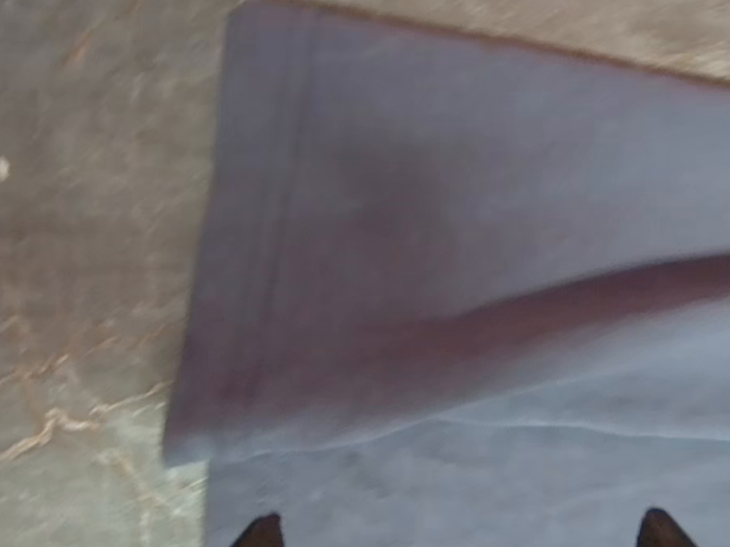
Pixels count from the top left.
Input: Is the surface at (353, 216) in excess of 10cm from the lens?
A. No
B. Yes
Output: B
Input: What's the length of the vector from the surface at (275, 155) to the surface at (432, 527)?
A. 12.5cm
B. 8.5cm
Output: A
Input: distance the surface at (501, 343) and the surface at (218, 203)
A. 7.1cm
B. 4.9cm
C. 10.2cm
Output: C
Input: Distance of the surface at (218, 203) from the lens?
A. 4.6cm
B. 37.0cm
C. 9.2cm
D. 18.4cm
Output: D
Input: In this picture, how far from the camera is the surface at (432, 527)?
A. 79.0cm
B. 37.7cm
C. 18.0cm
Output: C
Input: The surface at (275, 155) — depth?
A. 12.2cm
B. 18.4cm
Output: B
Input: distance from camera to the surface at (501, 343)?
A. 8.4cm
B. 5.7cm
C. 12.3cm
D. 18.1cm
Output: D
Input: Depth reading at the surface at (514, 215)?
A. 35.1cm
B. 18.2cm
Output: B
